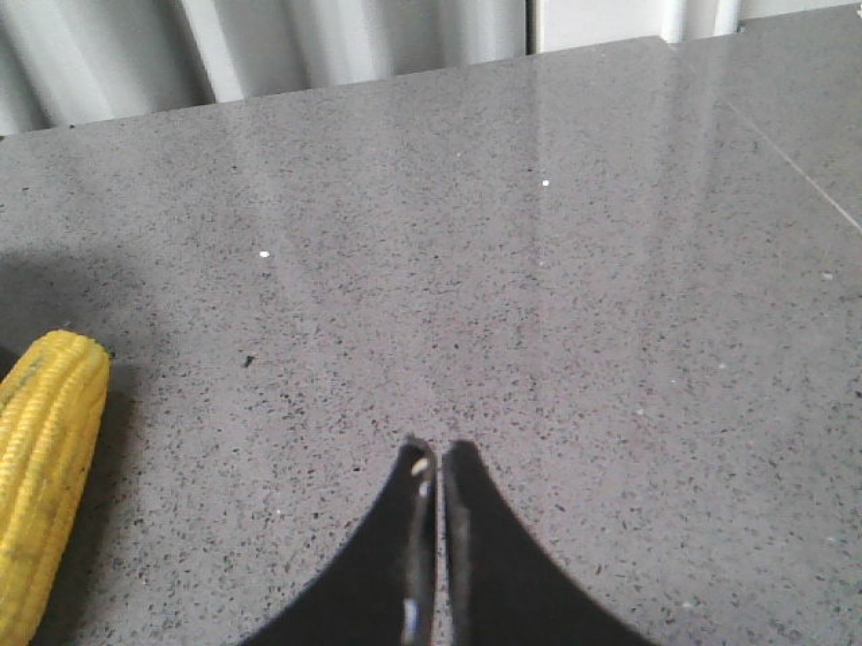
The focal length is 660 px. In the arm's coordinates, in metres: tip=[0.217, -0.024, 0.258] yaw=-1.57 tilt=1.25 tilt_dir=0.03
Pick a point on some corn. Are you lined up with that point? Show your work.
Corn: pixel (55, 389)
Where the gripper would land if lowered vertically: below the picture
Error right in the picture ≈ -0.176 m
Error up in the picture ≈ 0.139 m
Picture right, in the arm's axes = (cos(yaw), sin(yaw)) = (cos(-1.57), sin(-1.57)) = (0.001, -1.000)
Picture up, in the arm's axes = (-sin(yaw), cos(yaw)) = (1.000, 0.001)
Move = error right · picture right + error up · picture up = -0.176 · (0.001, -1.000) + 0.139 · (1.000, 0.001) = (0.139, 0.176) m
Target = tip + move = (0.217, -0.024) + (0.139, 0.176) = (0.356, 0.152) m
Length of the move = √(0.139² + 0.176²) = 0.224 m
Lined up (within 0.02 m)? 0.224 ≥ 0.02, so no
